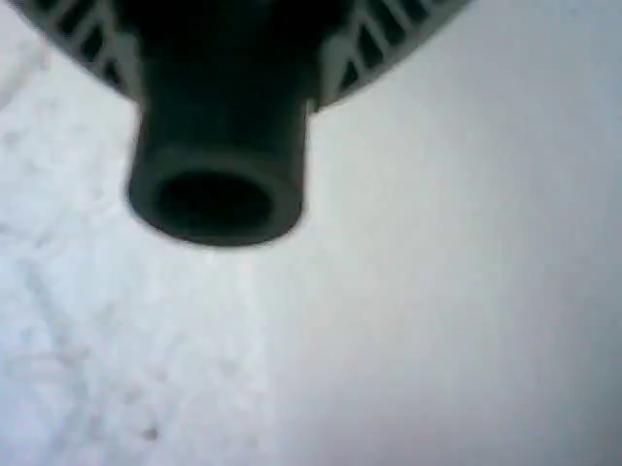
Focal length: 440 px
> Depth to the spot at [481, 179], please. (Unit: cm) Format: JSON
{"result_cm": 19.6}
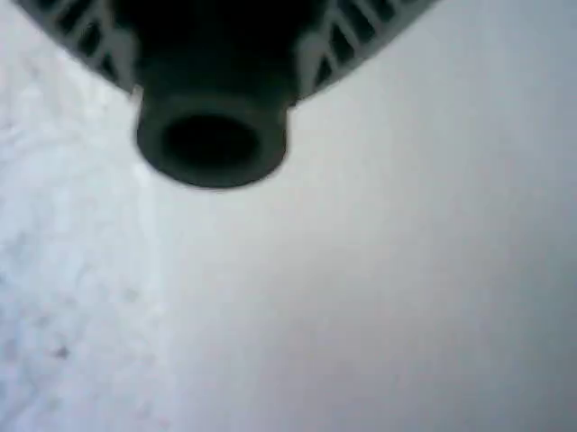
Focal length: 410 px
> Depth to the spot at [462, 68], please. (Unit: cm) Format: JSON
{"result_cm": 18.7}
